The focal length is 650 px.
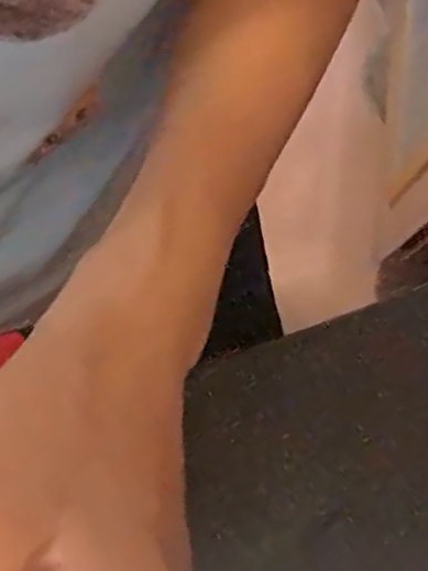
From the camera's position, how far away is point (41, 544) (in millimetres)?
145

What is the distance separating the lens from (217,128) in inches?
9.27

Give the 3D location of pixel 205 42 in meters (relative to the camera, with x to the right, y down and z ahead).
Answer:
(-0.003, -0.090, 0.229)

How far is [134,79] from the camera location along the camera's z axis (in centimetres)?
24.2

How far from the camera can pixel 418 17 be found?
0.901 metres

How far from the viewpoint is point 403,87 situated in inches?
37.33

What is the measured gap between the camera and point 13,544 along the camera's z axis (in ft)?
0.476

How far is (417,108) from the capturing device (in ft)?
2.977

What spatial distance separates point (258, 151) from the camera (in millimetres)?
236

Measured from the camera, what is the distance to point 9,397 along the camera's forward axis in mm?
169
